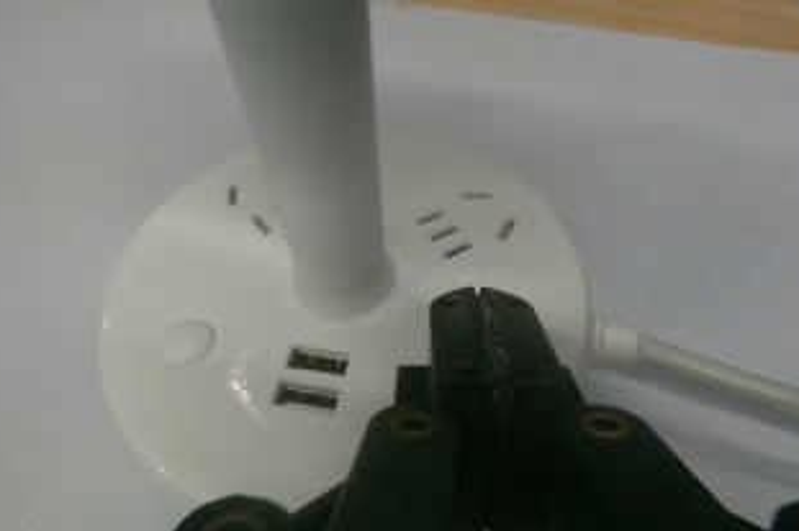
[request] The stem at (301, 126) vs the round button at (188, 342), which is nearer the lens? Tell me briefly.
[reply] The stem.
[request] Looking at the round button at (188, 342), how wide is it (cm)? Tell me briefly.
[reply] I'd put it at 1.2 cm.
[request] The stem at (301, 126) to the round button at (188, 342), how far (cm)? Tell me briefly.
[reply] They're about 6.2 cm apart.
